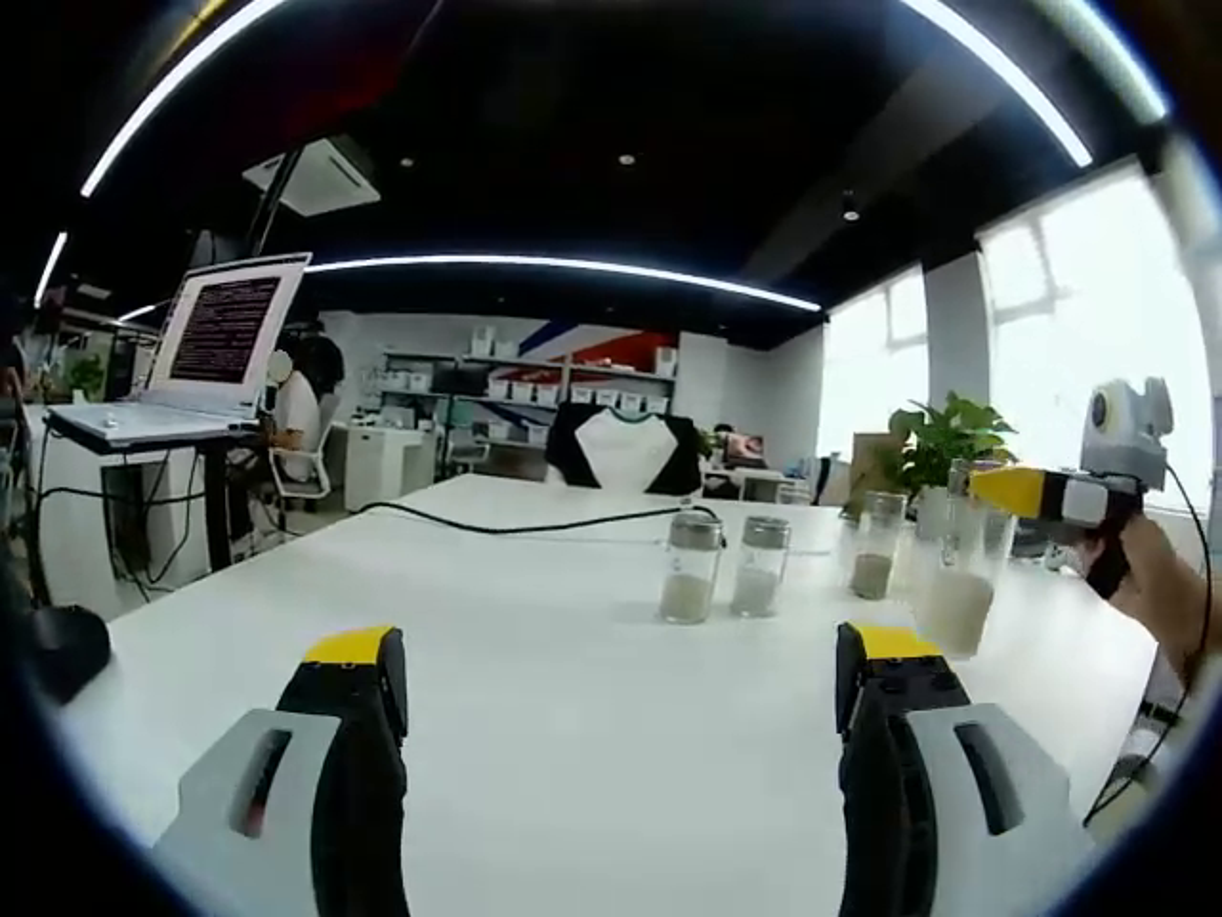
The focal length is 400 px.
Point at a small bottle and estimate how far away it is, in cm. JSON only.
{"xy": [694, 549], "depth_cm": 31.7}
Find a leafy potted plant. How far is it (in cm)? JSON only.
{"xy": [969, 430], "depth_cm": 69.5}
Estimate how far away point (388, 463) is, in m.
2.870
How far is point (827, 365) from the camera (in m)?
3.823
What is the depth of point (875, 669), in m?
0.070
